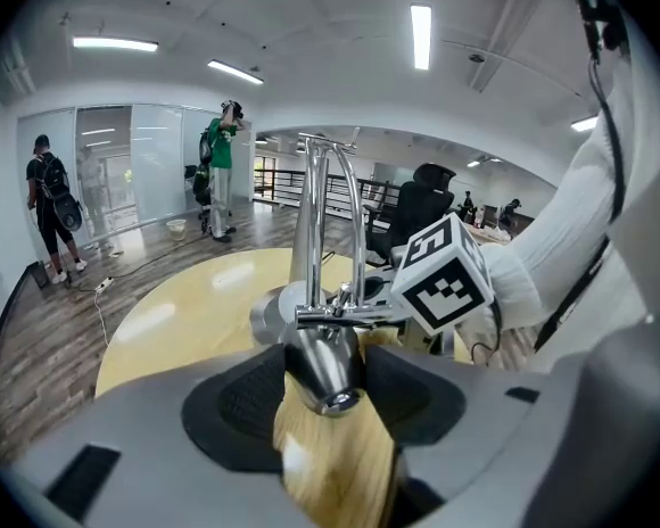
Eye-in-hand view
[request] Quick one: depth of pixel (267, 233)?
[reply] 2.60 metres
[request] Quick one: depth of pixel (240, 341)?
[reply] 0.23 metres
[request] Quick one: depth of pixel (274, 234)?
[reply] 2.62 metres
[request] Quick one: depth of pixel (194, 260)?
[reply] 1.62 metres
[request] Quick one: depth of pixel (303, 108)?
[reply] 3.23 metres
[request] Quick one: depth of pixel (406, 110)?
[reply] 2.57 metres
